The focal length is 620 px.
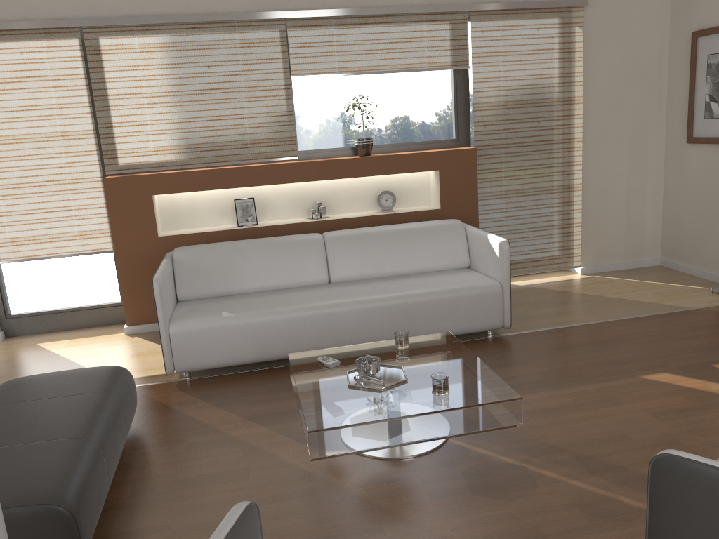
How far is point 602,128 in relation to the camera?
17.6 feet

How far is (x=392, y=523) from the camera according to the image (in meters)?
2.31

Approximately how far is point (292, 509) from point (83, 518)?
0.75 metres

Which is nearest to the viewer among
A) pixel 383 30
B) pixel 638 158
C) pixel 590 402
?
pixel 590 402

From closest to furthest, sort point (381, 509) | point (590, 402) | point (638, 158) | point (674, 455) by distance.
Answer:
point (674, 455) → point (381, 509) → point (590, 402) → point (638, 158)

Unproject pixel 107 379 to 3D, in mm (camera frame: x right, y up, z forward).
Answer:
(-1219, -532, 3015)

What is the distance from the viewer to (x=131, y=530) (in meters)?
2.38

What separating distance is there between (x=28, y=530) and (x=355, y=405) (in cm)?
125

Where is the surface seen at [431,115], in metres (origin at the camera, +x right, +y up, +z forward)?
(0.61, 1.31, 5.29)

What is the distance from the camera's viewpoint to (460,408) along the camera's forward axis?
8.33ft

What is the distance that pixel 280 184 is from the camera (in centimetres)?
507

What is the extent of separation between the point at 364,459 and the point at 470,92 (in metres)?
3.60

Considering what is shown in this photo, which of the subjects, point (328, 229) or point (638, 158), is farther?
point (638, 158)

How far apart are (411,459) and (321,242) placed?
204 cm

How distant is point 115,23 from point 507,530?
413 cm

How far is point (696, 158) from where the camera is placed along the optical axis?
16.9 ft

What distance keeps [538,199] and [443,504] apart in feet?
11.6

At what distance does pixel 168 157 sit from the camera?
185 inches

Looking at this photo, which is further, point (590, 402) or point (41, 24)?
point (41, 24)

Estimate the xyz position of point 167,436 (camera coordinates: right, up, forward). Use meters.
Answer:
(-0.96, -0.83, 3.12)

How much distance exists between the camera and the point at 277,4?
15.2 feet

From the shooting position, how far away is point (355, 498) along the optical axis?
248 centimetres
